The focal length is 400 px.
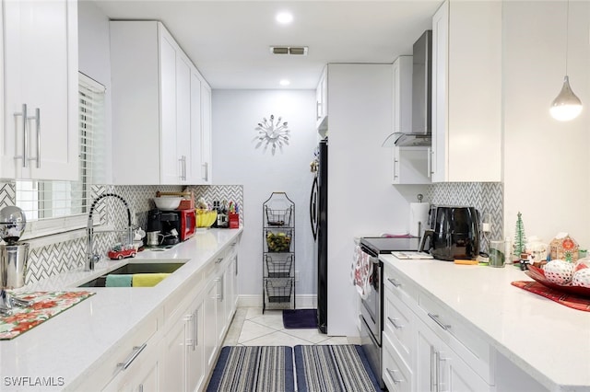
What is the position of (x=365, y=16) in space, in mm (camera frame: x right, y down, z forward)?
(462, -1181, 2602)

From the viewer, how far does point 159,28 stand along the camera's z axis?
2643 mm

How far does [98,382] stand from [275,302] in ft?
11.9

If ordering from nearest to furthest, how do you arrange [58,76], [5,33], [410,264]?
[5,33]
[58,76]
[410,264]

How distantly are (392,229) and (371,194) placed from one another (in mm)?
379

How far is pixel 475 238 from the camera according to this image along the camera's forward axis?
2.45 m

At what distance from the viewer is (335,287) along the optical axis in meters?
3.67

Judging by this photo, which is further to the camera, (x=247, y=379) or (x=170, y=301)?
(x=247, y=379)

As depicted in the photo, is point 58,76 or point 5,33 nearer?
point 5,33

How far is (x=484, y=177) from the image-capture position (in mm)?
2398

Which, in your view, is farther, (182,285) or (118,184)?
(118,184)

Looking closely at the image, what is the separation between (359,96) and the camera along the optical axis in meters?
3.64

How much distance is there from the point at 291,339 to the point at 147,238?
158 centimetres

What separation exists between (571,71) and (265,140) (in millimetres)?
3045

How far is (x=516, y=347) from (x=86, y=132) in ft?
8.30

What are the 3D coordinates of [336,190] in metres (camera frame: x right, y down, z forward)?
(0.39, -0.06, 3.65)

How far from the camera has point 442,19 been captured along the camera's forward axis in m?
2.43

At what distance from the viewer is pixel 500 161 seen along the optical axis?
2.39 meters

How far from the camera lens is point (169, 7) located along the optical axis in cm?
247

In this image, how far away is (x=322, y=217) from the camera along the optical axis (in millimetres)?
3670

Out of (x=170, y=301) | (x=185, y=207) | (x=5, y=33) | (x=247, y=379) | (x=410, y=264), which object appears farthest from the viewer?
(x=185, y=207)

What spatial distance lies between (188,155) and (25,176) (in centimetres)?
219

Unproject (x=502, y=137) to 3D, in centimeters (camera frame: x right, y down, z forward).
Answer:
(125, -35, 238)
